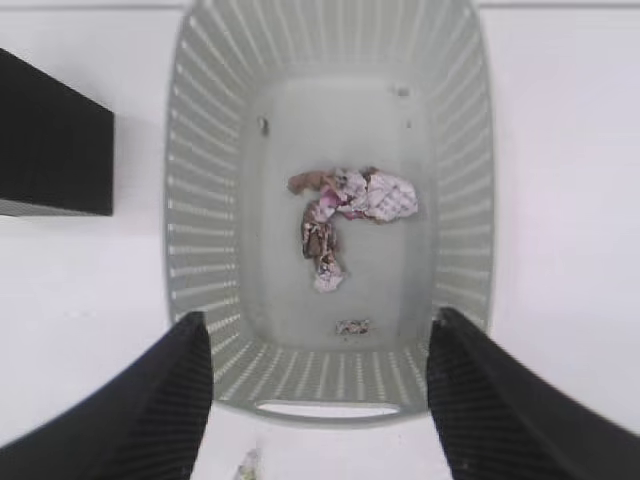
lens-to-spot at (301, 184) distance: 322 mm.
viewer distance to the spot at (523, 418): 73 mm.
the spot at (28, 83) observed depth: 253 mm.
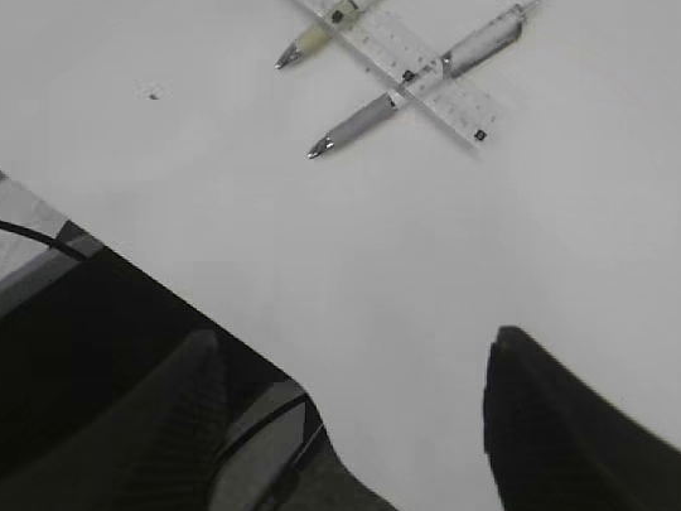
lens-to-spot at (442, 0) distance: 333 mm.
viewer distance to the spot at (520, 420): 99 mm.
the spot at (435, 116) observed depth: 338 mm.
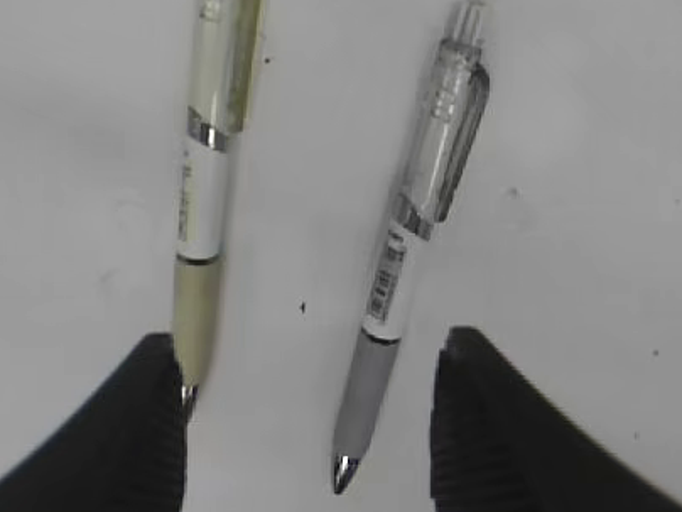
lens-to-spot at (37, 43) distance: 210 mm.
viewer distance to the spot at (164, 46): 211 mm.
the spot at (102, 103) observed depth: 216 mm.
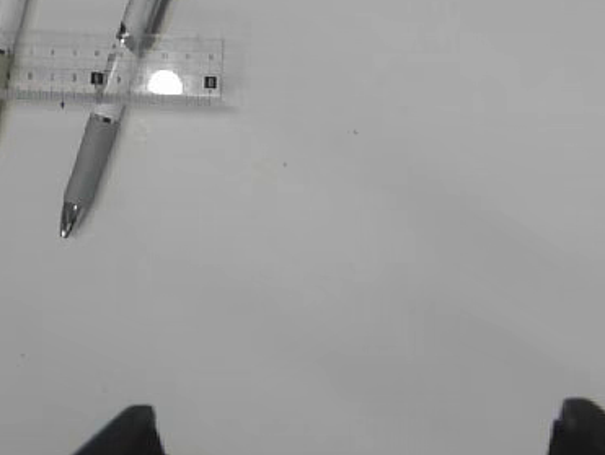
lens-to-spot at (80, 237) distance: 368 mm.
viewer distance to the spot at (225, 251): 355 mm.
the spot at (196, 106) observed depth: 358 mm.
